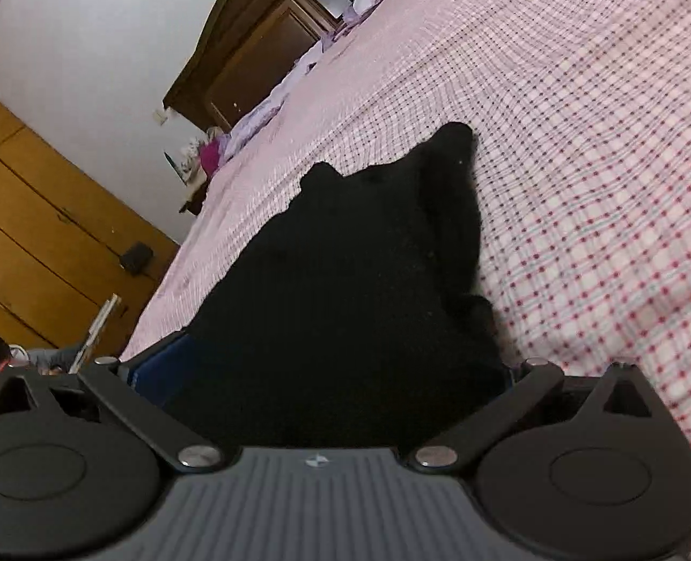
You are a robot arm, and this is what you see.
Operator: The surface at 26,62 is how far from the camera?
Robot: About 180.3 cm from the camera.
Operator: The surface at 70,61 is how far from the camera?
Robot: About 184.5 cm from the camera.
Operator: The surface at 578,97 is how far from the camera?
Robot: About 14.3 cm from the camera.
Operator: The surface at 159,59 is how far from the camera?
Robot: About 188.2 cm from the camera.
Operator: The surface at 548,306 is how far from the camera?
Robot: About 10.9 cm from the camera.
